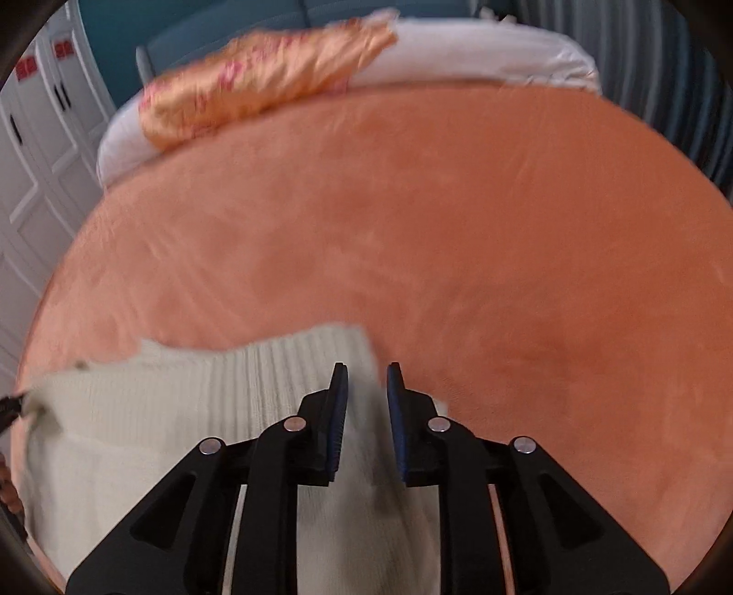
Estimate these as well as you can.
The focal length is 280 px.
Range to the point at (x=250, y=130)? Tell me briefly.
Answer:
The point at (x=250, y=130) appears at a camera distance of 19.4 inches.
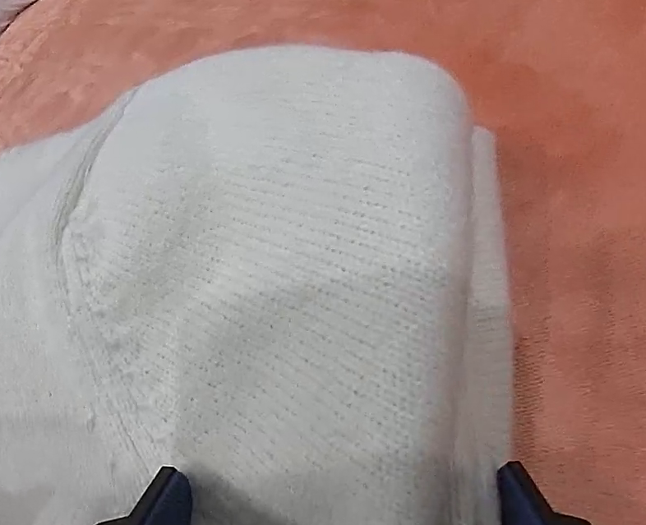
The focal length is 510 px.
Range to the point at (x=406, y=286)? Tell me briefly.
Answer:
The point at (x=406, y=286) appears at a camera distance of 4.0 inches.
